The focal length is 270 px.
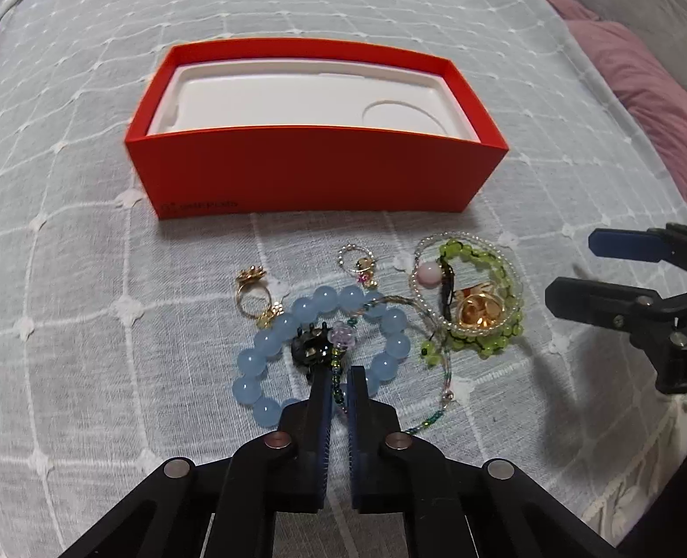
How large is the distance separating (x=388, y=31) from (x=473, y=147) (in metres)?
0.287

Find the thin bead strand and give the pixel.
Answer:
[337, 381]

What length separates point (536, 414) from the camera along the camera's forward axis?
0.135m

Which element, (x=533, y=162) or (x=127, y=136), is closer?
(x=127, y=136)

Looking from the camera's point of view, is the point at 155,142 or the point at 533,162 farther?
the point at 533,162

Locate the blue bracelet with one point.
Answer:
[286,326]

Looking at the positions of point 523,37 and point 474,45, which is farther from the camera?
point 523,37

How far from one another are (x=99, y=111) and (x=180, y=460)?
262 mm

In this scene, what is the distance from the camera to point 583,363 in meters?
0.153

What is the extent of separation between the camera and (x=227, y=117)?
14.0 centimetres

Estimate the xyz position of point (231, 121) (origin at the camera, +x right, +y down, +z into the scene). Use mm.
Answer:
(-56, -79, 140)

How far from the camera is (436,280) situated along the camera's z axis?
6.34 inches

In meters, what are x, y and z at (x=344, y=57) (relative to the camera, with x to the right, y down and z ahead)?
(0.000, -0.137, 0.165)

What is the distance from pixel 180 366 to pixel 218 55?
0.173m

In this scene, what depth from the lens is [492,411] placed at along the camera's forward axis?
0.134 metres

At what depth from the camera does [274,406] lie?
0.397 ft

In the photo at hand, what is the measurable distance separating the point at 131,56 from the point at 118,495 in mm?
361

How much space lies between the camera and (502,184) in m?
0.203

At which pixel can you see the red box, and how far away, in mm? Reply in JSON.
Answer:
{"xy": [317, 176], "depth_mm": 144}

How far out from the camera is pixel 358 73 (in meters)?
0.169
